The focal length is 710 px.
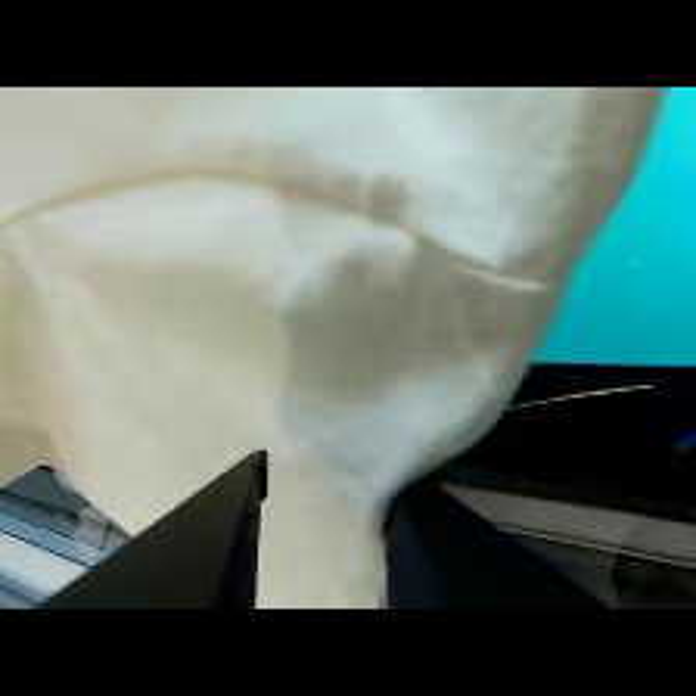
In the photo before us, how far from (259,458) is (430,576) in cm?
5.5

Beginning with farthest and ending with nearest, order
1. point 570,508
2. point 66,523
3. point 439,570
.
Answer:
point 66,523
point 570,508
point 439,570

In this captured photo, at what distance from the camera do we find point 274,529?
0.628 feet

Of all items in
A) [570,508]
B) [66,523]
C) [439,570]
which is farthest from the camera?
[66,523]

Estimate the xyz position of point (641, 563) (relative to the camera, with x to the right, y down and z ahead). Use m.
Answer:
(0.076, 0.040, 0.161)

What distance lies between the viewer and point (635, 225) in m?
0.129

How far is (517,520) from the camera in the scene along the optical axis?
0.177 meters

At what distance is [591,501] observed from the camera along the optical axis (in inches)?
6.35

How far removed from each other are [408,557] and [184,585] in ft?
0.155

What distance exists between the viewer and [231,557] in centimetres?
12.6

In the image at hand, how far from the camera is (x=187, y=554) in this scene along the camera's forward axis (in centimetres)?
11.2

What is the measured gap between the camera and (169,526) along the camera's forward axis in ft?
0.402

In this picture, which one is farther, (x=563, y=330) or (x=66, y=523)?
(x=66, y=523)

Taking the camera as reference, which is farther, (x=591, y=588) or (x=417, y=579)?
(x=591, y=588)

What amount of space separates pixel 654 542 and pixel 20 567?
0.375 metres

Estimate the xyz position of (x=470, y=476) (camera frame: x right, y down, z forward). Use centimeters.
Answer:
(4.2, 2.3, 18.0)

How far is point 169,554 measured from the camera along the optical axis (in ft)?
0.368

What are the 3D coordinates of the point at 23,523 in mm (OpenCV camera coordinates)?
(-154, 75, 392)

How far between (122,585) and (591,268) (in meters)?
0.104

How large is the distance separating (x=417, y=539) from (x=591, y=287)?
6.1 cm

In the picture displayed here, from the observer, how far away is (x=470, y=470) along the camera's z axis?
0.180 m
